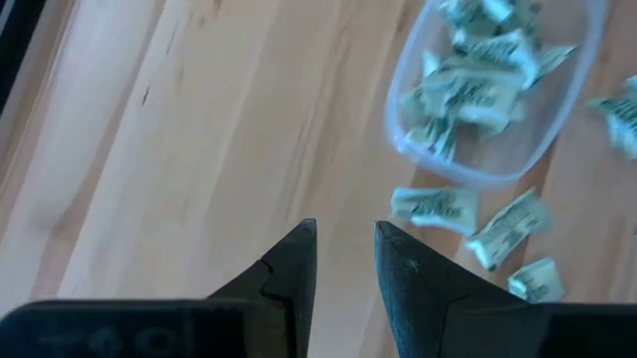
Considering the container at (492,162) and the pale green packet at (434,207), the one nearest the gripper tips turns out to be the pale green packet.
